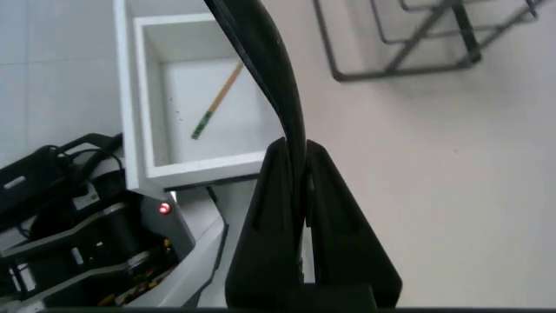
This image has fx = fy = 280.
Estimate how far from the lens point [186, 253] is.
72.1 centimetres
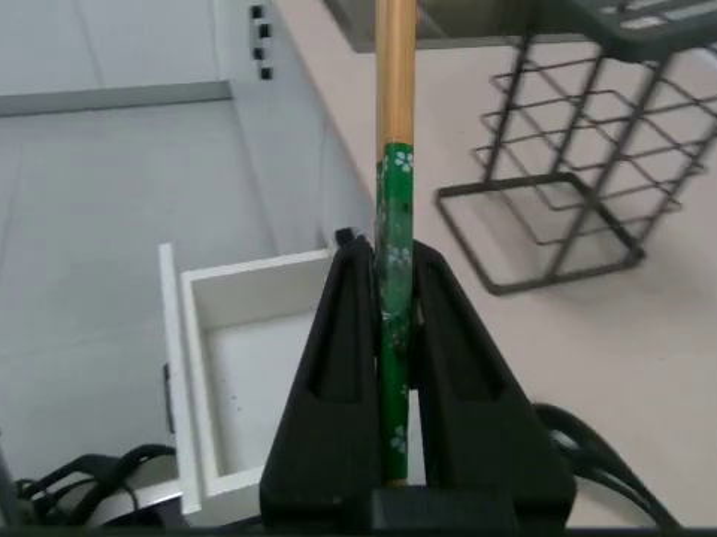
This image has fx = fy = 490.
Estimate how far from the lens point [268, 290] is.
77.0 centimetres
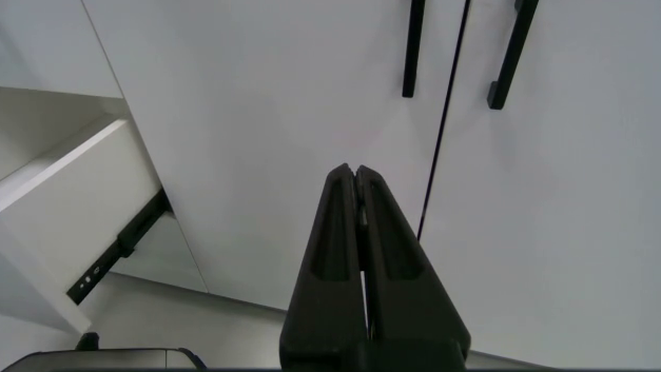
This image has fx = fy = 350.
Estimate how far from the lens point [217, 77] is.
38.2 centimetres
